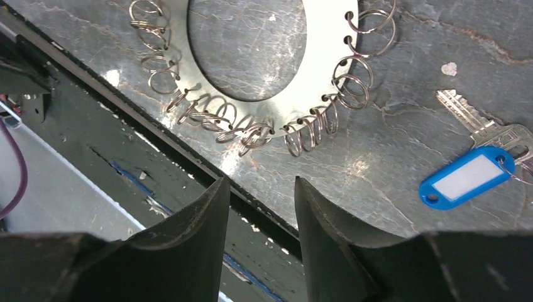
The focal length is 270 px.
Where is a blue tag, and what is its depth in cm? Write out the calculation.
Pixel: (474, 173)
Edge pixels: (457, 159), (476, 196)
Size in the image = √((476 - 457)² + (196 - 159)²) = 42 px
Actual size ≈ 2.4 cm
Distance = focal length × actual size / size in the image = 270 × 2.4 / 42 = 15.4 cm
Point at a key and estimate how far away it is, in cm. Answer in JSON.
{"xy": [510, 136], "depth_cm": 13.2}
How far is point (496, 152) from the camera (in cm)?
13.5
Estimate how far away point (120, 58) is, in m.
0.227
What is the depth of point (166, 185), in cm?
26.8
